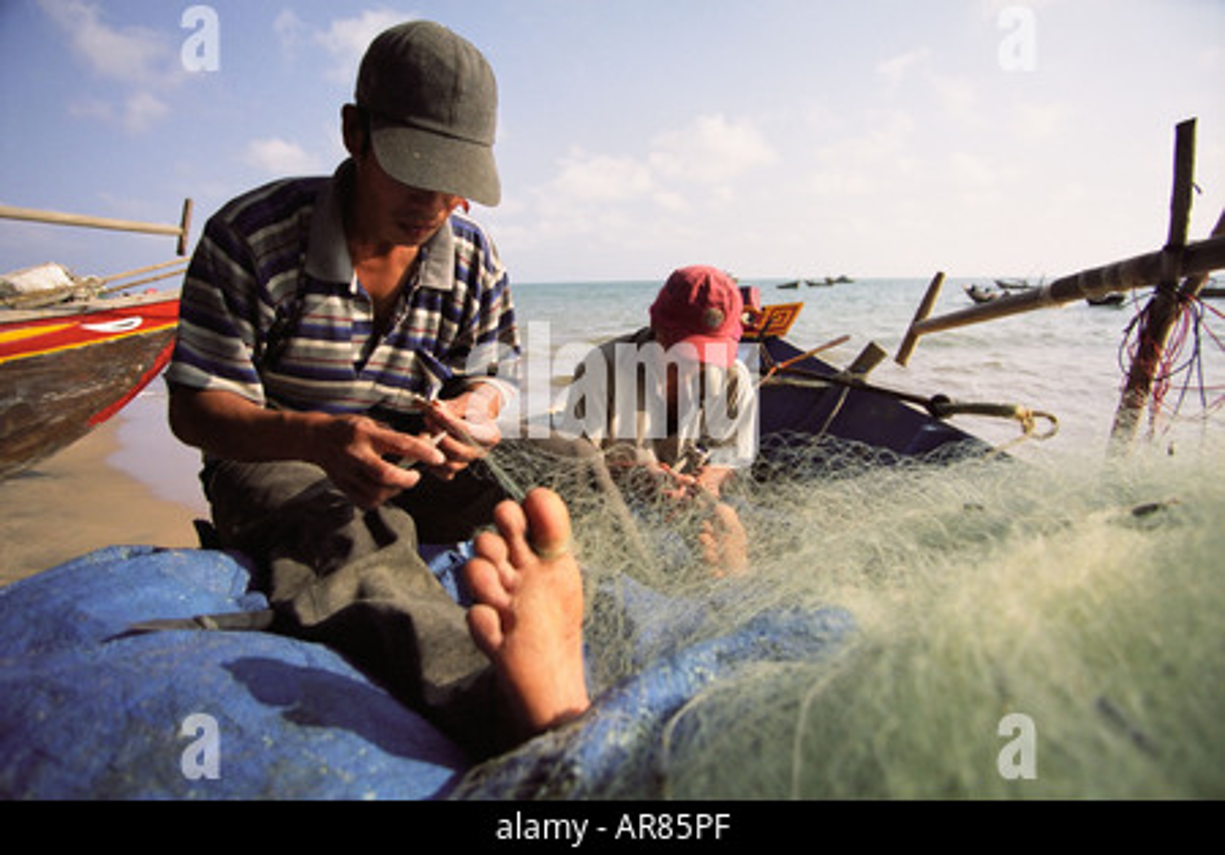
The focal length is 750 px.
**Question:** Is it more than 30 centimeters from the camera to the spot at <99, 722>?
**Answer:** yes

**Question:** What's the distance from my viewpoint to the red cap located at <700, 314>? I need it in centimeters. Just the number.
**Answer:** 157.7

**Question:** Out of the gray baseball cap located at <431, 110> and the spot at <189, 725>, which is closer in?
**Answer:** spot at <189, 725>

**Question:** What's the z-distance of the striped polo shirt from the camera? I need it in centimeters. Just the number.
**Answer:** 108.7

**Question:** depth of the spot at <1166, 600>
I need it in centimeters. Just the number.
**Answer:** 60.7

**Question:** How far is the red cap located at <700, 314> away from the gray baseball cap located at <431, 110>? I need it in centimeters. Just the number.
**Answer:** 75.9

